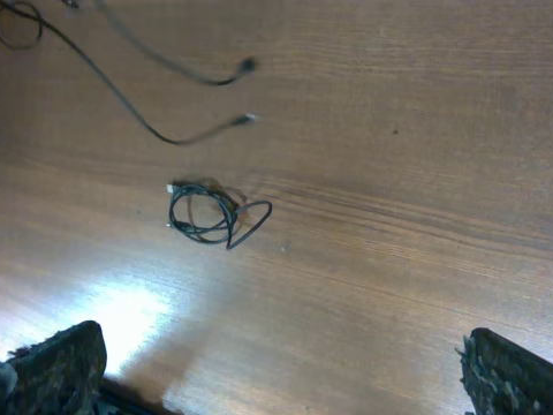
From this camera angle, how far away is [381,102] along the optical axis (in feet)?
1.371

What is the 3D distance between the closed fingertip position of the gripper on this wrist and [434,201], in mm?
346

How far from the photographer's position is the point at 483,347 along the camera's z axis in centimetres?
8.5

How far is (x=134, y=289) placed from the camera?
562 mm

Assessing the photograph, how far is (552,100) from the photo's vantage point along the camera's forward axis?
352 mm

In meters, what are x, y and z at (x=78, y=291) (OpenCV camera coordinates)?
(-0.317, 0.135, 0.609)

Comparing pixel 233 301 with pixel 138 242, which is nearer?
pixel 233 301

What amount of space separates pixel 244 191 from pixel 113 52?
1.049 feet

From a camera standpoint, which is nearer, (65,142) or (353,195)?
(353,195)

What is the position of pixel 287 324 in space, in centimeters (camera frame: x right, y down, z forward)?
(1.4, 14.5, 46.2)

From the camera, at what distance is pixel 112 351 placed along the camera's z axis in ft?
1.900

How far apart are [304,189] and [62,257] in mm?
435

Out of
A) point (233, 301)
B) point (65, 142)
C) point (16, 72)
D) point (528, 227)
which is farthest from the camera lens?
point (16, 72)

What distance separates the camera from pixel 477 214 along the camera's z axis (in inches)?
14.86

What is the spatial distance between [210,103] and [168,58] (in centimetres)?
10.2

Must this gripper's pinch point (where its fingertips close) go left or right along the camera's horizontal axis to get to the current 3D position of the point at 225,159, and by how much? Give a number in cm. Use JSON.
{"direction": "left", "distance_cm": 7.0}

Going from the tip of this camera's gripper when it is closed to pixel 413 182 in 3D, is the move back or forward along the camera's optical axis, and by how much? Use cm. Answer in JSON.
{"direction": "forward", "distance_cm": 30.9}

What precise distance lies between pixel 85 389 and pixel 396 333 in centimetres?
38.0

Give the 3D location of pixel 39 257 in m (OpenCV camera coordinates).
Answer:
(-0.404, 0.086, 0.647)

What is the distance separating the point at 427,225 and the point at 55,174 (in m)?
0.585

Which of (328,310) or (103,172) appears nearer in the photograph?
(328,310)

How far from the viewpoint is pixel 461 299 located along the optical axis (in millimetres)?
383

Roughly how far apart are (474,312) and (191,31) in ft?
1.645

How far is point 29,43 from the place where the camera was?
664mm

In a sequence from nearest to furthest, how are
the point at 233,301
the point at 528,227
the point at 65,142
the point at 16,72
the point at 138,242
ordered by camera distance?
the point at 528,227 → the point at 233,301 → the point at 138,242 → the point at 65,142 → the point at 16,72

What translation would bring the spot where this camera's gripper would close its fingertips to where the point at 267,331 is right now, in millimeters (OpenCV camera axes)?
(-13, 122, 379)

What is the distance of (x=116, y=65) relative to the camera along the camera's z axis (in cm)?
58.0
